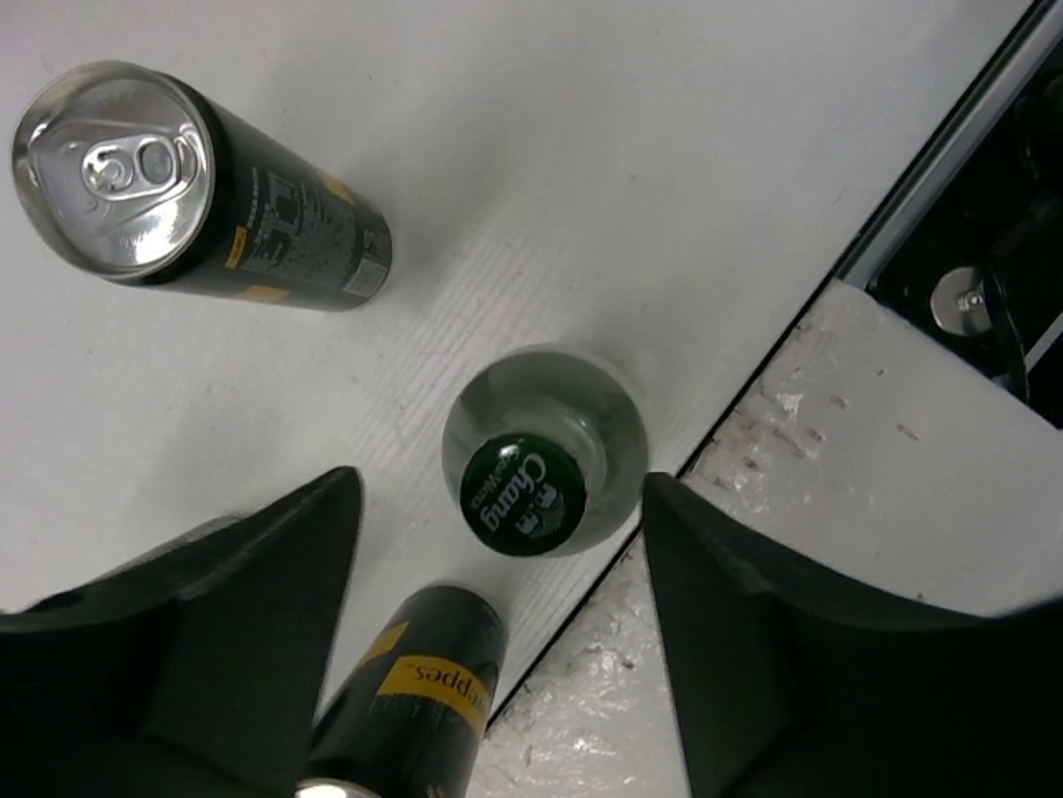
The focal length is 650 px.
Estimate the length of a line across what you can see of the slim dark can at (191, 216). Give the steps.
Physical span: about 5.2 cm
Edges: (149, 285), (249, 125)
Span in pixels = sqrt((249 - 149)^2 + (285 - 125)^2) = 189 px
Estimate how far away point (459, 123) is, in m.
0.291
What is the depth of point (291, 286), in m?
0.224
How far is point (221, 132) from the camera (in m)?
0.162
